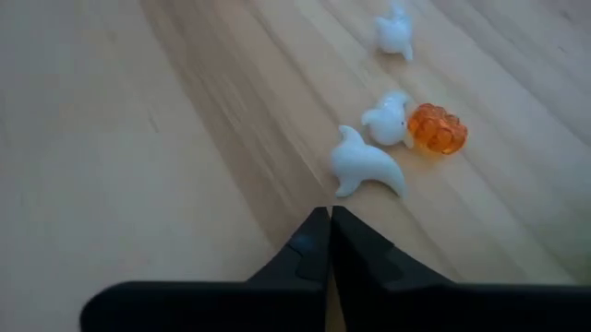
Question: Suppose the image is cut in two down the middle and only the right piece is saved. Is the orange pumpkin in the saved piece?
Answer: yes

Question: Shifting the gripper to the camera's left: is that moving closer to the orange pumpkin?
Answer: no

